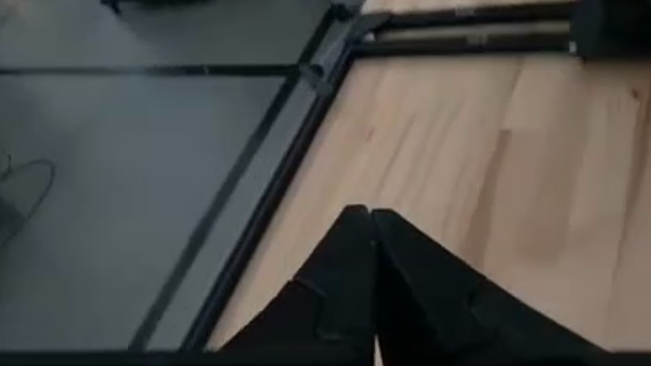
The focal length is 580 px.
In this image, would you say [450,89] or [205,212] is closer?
[450,89]

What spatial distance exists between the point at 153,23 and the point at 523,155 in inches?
119.90

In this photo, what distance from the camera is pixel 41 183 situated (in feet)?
8.899

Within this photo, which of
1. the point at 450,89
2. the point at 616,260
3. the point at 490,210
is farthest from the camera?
the point at 450,89

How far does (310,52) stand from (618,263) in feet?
6.677

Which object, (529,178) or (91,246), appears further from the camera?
(91,246)

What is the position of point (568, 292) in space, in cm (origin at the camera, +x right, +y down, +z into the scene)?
(21.3, 9.5, 51.6)

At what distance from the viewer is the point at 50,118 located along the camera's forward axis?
309.1cm

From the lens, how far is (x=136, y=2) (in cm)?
354.1

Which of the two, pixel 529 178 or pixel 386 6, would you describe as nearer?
pixel 529 178

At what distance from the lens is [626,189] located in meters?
0.545

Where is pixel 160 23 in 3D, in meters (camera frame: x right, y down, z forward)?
(-0.943, -0.912, 3.218)

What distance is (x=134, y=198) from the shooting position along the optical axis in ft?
7.636

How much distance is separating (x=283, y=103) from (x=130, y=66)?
48.93 inches

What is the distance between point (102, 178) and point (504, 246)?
2262mm

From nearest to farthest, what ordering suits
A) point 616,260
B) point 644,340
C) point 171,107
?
point 644,340 → point 616,260 → point 171,107

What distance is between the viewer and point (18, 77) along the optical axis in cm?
365.5

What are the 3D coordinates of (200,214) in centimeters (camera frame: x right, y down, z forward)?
(-45.5, 11.0, 209.3)

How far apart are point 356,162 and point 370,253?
0.638 metres

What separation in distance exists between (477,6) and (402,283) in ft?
2.500

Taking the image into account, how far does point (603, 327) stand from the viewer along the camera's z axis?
1.595ft

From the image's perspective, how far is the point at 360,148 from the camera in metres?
0.733

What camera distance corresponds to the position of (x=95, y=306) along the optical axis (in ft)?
6.702
